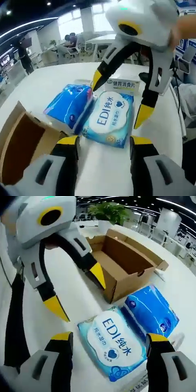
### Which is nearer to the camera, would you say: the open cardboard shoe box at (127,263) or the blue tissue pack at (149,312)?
the blue tissue pack

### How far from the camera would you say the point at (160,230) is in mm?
1563 mm

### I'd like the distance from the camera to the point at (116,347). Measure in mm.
119 mm

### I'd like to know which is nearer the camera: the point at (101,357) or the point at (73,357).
the point at (101,357)

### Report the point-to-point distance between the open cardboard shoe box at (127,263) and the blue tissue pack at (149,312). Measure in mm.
216 mm

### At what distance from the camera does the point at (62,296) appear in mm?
250 mm

